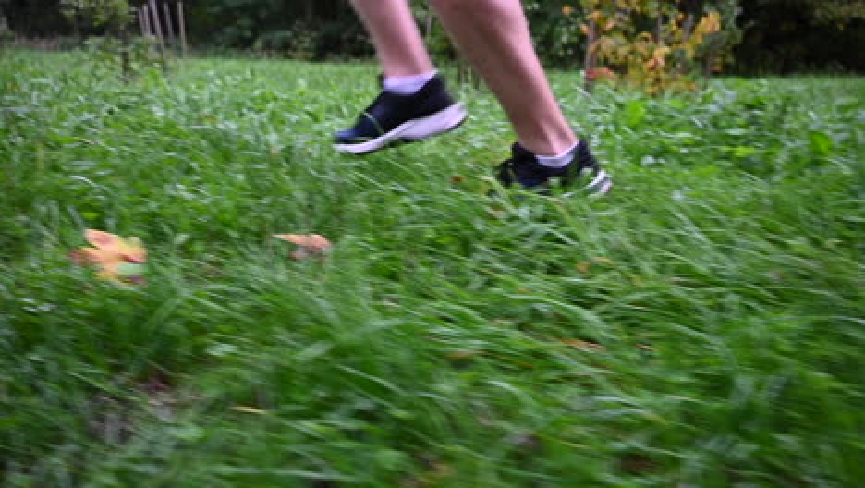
the orange leaf on grass at (113,257) observed depth: 1.96 metres
range the black running shoe at (403,119) to the orange leaf on grass at (113,257): 0.70 metres
range to the shoe sole at (413,130): 2.40 metres
the black running shoe at (403,119) camera distance: 2.39 metres
the fallen yellow leaf at (307,244) distance from lens: 2.06 metres
the point at (318,403) distance from the shoe sole at (413,130): 0.91 metres
viewer distance to the white ankle sock at (407,82): 2.39 metres
